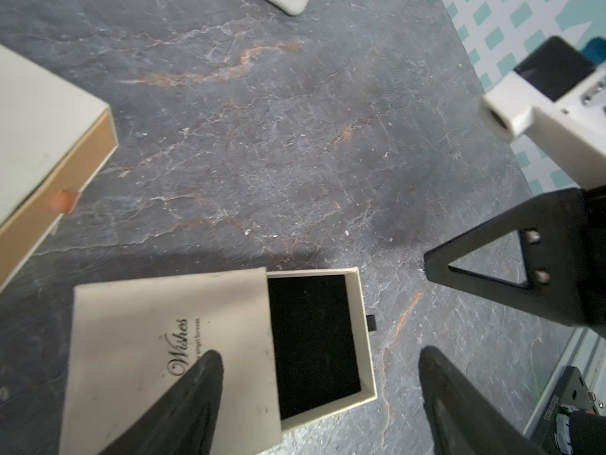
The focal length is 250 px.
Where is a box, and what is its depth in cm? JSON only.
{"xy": [282, 323], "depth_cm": 14.8}
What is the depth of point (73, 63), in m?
0.155
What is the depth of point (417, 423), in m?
0.202
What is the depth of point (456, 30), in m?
0.580
